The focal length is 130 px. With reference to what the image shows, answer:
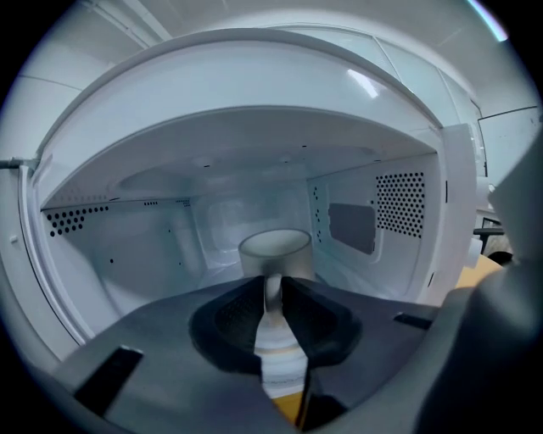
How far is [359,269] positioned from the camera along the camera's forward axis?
0.578ft

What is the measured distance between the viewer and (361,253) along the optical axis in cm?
17.0

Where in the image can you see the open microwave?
(407, 213)

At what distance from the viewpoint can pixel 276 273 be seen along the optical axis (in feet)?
0.35

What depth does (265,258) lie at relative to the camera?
107 mm

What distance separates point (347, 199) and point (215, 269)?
30.8 cm

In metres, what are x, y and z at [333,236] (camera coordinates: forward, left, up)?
(0.239, -0.119, -0.039)

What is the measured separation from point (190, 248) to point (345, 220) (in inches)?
12.10

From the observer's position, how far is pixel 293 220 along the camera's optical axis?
323mm

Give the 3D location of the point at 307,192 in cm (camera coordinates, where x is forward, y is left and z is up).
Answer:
(31.6, -8.6, 6.0)

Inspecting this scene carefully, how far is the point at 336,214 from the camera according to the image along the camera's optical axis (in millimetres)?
223

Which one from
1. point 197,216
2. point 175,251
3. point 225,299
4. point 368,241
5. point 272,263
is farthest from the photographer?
point 197,216

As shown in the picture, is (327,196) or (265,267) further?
(327,196)

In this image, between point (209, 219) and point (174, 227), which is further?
point (209, 219)

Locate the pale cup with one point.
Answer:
(273, 248)

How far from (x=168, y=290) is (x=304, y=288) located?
19.3 cm

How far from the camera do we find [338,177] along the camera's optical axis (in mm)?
199

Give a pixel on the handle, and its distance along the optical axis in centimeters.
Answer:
(271, 297), 9.6 centimeters

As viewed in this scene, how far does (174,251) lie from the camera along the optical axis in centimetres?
19.0

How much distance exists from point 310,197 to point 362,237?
166 millimetres
